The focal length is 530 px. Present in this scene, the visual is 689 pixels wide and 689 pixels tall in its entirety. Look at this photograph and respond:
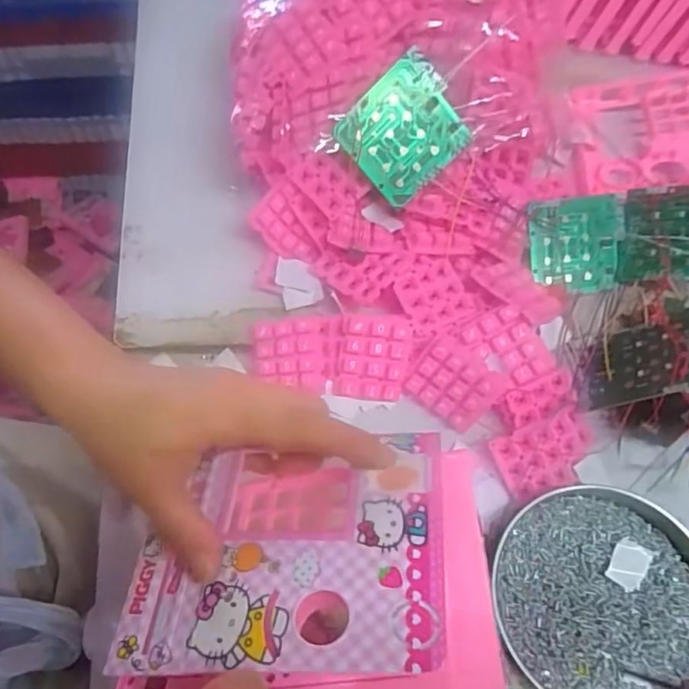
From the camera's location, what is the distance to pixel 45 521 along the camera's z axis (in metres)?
0.372

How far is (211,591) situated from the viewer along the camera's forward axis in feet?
0.684

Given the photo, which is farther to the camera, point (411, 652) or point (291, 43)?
point (291, 43)

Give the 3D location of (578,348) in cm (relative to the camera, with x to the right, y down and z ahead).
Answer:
(16.7, 0.9, 42.9)

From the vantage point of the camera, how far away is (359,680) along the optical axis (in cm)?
17.4

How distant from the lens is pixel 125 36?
0.966m

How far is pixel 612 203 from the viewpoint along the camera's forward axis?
46.0 cm

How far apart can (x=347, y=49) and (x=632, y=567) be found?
400 mm

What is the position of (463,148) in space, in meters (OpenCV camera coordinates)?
(0.077, -0.131, 0.411)

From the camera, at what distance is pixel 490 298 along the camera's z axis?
0.423 metres

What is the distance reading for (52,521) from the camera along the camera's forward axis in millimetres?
375

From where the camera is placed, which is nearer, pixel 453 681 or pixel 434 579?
pixel 453 681

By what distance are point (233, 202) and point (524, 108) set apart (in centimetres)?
22.2

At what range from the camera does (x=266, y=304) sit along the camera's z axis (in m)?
0.410

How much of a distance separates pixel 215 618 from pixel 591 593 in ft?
0.846

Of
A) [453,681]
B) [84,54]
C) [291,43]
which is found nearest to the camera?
[453,681]

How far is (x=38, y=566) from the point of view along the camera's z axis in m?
0.348

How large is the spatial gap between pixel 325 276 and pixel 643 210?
0.246 m

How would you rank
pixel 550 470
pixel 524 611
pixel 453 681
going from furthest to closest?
pixel 550 470 > pixel 524 611 > pixel 453 681

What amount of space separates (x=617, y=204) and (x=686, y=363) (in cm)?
14.7

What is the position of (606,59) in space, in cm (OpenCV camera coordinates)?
(21.9, -24.1, 54.7)

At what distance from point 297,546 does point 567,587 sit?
0.220m
